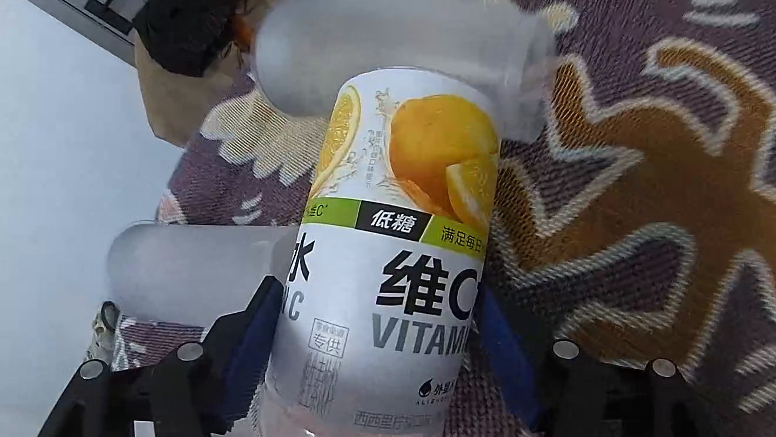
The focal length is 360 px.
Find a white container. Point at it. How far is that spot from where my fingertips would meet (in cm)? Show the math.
Where the fingertips would meet: pixel (375, 282), depth ≈ 13.1 cm
White container: pixel (387, 261), depth ≈ 9.0 cm
Forward = object depth - fingertip depth = 9.0 - 13.1 = -4.1 cm
Right of the fingertips ≈ 0.3 cm
Down from the fingertips ≈ -1.6 cm
Distance = √(forward² + right² + down²) = √((-4.1)² + 0.3² + (-1.6)²) = 4.4 cm
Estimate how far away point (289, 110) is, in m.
0.216
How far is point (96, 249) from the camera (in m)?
1.236
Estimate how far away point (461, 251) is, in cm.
9.6
